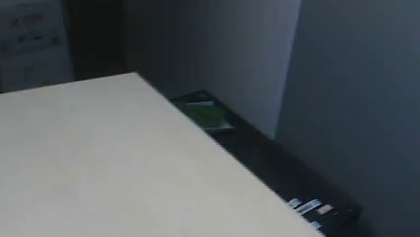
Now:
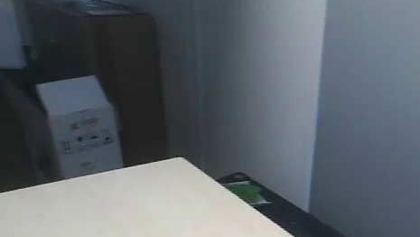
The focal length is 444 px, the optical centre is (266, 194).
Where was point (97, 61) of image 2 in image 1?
out of view
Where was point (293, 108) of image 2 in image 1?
[264, 21]
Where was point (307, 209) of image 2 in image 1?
[273, 135]
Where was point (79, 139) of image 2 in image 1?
[21, 39]
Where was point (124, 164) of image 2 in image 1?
[73, 73]
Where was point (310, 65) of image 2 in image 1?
out of view
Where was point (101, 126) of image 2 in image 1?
[47, 23]
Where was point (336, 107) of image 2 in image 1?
[313, 25]
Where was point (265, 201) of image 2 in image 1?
[228, 125]
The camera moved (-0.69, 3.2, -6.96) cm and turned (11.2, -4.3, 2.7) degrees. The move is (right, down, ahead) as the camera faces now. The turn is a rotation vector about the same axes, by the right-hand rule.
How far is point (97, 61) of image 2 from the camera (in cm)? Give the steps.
In image 1: out of view, so can't triangulate
Depth ~ 157.8 cm
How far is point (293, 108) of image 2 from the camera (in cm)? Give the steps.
In image 1: (264, 21)
Lens distortion: small
With the camera's turn undone = (264, 21) rotated by (-11.2, 4.3, -2.7) degrees = (291, 114)
Parallax in y = 114 - 108 = 6 px, too small to triangulate
Depth ~ 110.5 cm
